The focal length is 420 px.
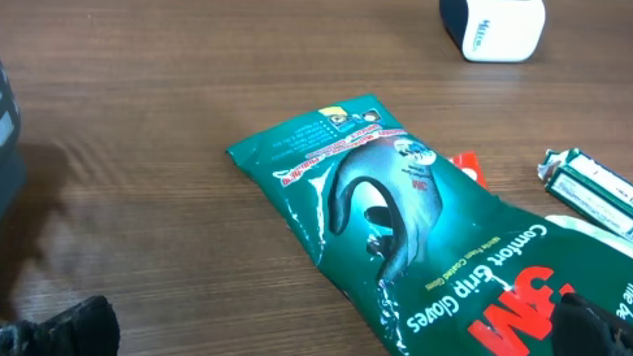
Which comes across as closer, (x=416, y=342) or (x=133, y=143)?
(x=416, y=342)

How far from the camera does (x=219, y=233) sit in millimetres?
283

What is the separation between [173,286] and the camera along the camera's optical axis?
254 millimetres

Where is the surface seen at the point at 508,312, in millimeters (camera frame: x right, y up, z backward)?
(100, -70, -214)

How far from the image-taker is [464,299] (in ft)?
0.732

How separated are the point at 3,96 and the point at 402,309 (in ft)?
0.867

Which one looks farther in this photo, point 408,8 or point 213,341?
point 408,8

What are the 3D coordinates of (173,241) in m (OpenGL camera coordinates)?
(-0.092, -0.040, -0.277)

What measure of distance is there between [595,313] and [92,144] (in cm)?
34.6

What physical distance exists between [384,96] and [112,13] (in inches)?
12.89

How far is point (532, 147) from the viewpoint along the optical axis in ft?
1.187

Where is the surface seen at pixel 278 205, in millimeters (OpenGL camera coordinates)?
(-25, -19, -288)

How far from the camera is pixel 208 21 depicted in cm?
48.6

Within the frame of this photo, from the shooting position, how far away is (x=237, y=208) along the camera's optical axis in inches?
11.77

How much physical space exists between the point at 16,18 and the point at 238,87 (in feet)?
0.894

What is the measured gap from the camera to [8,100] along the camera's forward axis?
0.264 m

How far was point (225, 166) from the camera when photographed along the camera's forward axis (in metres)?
0.326

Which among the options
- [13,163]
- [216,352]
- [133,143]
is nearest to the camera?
[216,352]

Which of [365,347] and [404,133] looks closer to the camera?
[365,347]

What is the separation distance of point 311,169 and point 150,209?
113mm

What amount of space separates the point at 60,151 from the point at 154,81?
0.355ft

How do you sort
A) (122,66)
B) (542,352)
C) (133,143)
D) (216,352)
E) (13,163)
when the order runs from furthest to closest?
(122,66) > (133,143) > (13,163) > (216,352) > (542,352)

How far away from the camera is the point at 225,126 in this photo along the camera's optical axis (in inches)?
14.15
